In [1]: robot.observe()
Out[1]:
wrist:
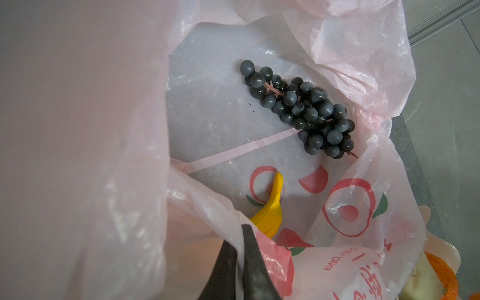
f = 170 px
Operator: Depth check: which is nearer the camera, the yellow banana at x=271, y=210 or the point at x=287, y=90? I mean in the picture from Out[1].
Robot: the yellow banana at x=271, y=210
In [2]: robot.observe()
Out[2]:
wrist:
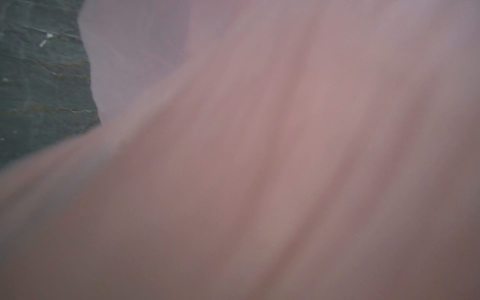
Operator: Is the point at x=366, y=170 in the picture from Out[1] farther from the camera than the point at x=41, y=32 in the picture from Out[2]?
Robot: yes
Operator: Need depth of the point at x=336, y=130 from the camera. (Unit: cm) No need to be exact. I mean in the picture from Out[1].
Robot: 22 cm
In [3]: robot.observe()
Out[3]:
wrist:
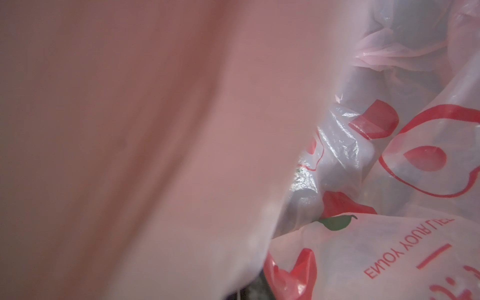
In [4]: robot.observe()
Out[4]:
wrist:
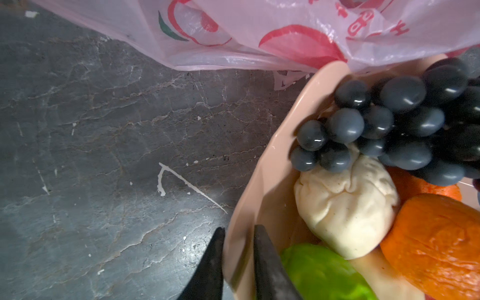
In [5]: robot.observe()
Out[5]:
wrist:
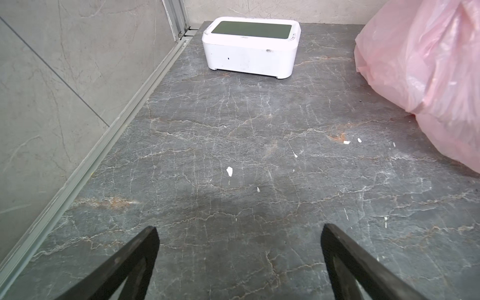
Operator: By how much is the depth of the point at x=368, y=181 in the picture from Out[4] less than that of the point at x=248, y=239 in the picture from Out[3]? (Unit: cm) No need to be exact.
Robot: 2 cm
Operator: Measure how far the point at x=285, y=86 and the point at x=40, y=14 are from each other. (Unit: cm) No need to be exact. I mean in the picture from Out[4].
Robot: 19 cm
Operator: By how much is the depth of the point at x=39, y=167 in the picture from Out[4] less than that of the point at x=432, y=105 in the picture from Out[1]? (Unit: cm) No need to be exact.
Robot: 41 cm
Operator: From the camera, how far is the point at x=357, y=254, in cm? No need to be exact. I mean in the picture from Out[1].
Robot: 14 cm
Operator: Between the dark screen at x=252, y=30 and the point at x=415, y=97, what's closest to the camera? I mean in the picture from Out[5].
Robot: the point at x=415, y=97
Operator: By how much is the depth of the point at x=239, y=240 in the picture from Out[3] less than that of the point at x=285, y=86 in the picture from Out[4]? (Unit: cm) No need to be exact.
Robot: 5 cm
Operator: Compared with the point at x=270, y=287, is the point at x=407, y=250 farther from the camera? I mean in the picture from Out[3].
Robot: yes
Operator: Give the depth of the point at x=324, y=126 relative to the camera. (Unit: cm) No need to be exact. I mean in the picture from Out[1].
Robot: 23 cm
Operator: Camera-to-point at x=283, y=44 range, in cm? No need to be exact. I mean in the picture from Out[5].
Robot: 22 cm
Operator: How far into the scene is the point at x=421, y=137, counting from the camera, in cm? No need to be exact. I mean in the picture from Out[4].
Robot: 9 cm
